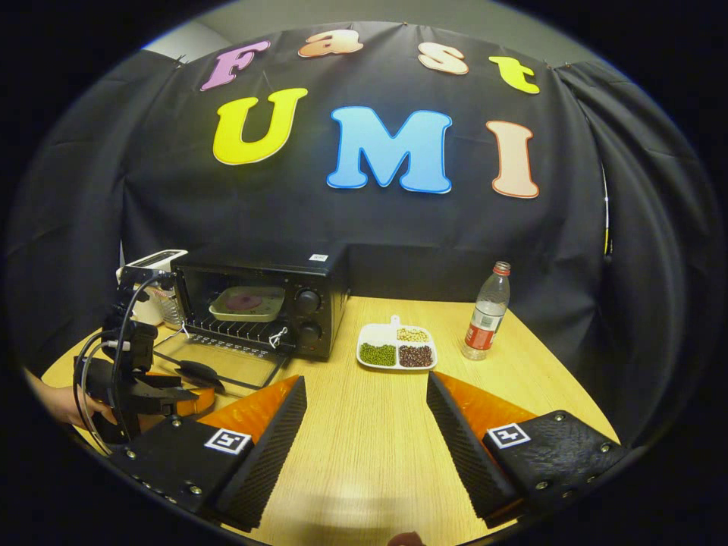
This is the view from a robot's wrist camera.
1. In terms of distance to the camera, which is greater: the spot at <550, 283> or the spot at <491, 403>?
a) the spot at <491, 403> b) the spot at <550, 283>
b
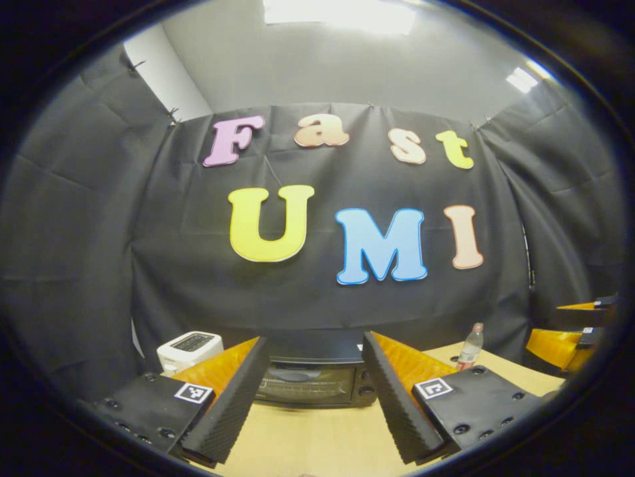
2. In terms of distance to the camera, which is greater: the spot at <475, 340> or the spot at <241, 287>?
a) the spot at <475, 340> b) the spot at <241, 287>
b
